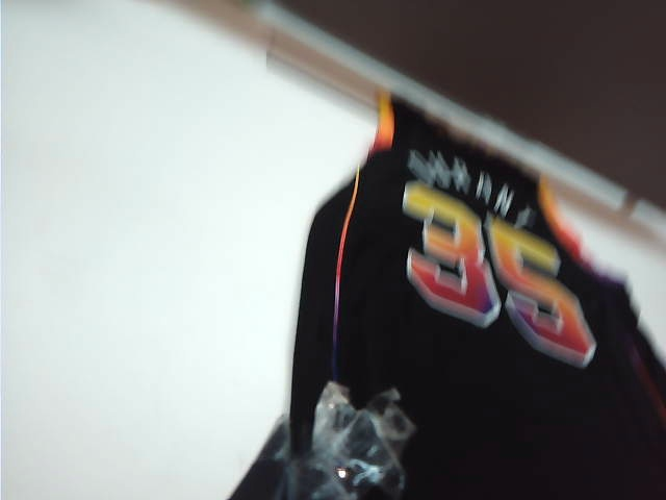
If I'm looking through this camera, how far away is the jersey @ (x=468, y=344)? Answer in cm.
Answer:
38.3 cm.
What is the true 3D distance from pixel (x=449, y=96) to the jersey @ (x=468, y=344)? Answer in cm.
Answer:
44.7 cm.
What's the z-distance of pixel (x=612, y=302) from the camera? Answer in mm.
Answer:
574 mm.
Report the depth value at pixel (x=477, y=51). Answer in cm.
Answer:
65.3 cm.
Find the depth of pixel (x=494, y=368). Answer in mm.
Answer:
379 mm.
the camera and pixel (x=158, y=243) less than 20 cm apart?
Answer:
No.
